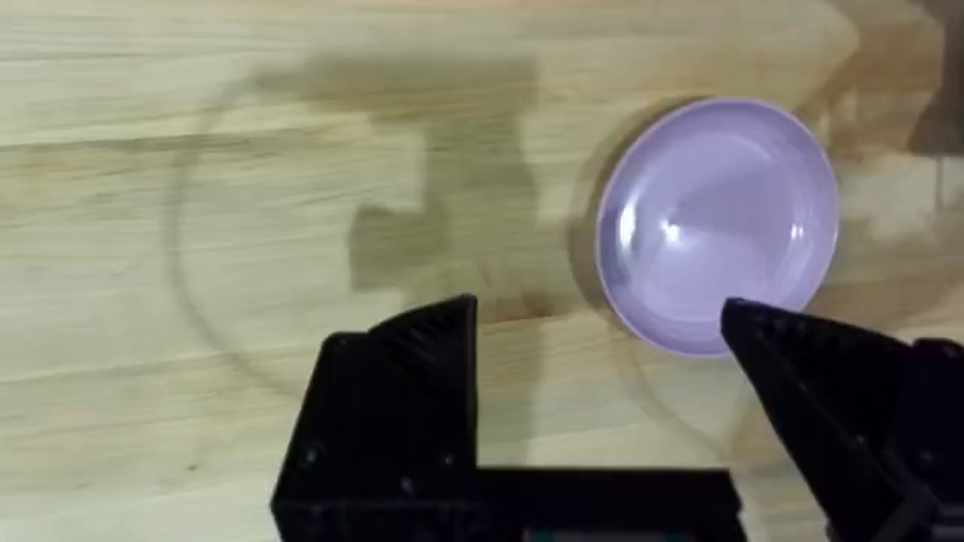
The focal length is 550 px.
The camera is 36 cm above the table.
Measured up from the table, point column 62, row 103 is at 0 cm.
